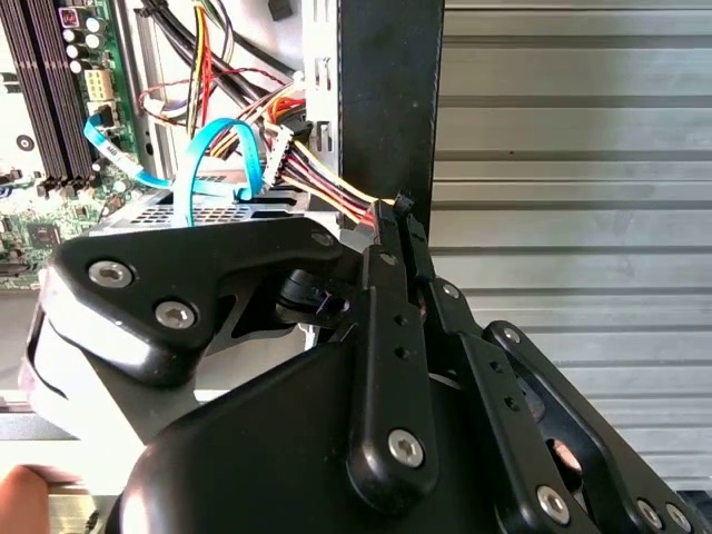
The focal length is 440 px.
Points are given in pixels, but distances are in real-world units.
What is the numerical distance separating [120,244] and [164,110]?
0.262m

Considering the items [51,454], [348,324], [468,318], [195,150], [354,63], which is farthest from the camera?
[51,454]

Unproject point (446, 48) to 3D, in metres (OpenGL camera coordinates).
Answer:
(0.066, 0.155, -0.312)

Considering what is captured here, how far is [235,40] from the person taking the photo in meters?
0.301

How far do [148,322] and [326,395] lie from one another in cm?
3.2

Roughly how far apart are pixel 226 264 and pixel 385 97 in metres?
0.100

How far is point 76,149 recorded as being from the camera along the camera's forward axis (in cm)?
31.4

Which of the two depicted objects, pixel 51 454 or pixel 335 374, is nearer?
pixel 335 374

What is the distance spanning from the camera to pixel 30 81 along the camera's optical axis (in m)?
0.297

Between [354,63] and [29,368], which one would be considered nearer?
[29,368]

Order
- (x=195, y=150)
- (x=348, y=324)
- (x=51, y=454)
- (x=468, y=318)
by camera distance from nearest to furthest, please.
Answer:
(x=348, y=324) → (x=468, y=318) → (x=195, y=150) → (x=51, y=454)

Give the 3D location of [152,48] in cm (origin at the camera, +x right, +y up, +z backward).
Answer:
(-14.0, 15.1, -30.4)

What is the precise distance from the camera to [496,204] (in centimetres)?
36.0

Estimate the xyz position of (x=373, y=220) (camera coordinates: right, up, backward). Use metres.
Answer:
(0.006, 0.015, -0.152)

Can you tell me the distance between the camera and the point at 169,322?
72mm

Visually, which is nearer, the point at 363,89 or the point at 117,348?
the point at 117,348

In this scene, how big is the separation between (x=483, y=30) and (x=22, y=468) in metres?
0.608

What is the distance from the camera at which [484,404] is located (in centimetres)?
8.3

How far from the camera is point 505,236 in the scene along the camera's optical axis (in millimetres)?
372

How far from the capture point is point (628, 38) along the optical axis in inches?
12.18

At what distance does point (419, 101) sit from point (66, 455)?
20.50 inches

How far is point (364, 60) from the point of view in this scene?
0.155 metres

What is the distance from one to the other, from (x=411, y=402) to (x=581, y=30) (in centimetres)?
33.5
